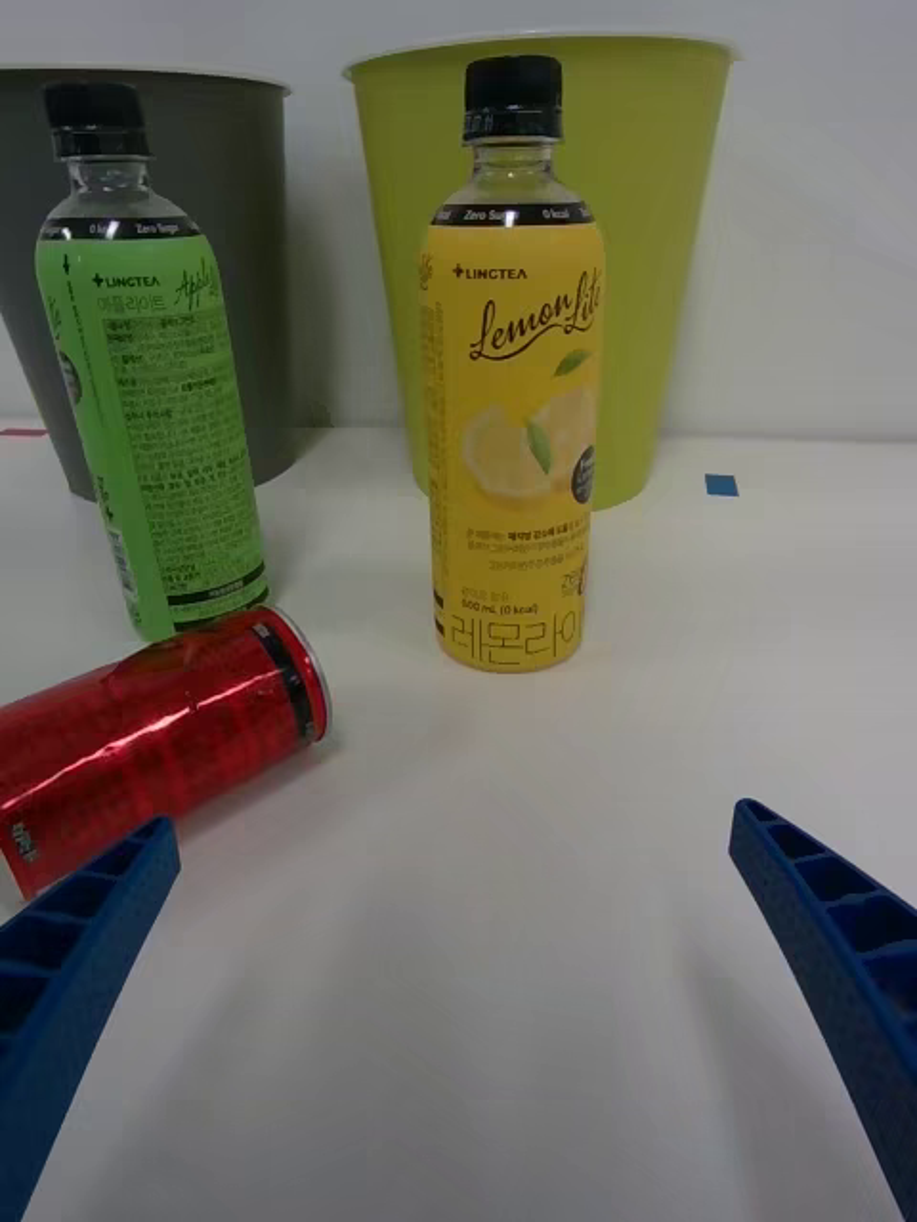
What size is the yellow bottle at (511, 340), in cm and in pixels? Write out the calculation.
Real span ≈ 20.4 cm
Opposite edges: (511, 56), (511, 671)
Apparent span = 671 − 56 = 615 px
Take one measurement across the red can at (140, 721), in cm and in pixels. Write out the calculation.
Real span ≈ 4.7 cm
Opposite edges: (111, 667), (188, 810)
Apparent span = √((188 − 111)² + (810 − 667)²) = 162 px
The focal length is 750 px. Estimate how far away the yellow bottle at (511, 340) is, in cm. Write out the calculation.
Distance from the camera = focal length × real span ÷ apparent span = 750 × 20.4 ÷ 615 = 24.9 cm
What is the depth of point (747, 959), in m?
0.192
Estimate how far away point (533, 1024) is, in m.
0.179
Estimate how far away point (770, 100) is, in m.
0.456
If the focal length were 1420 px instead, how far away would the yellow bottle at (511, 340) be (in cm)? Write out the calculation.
Distance from the camera = focal length × real span ÷ apparent span = 1420 × 20.4 ÷ 615 = 47.1 cm
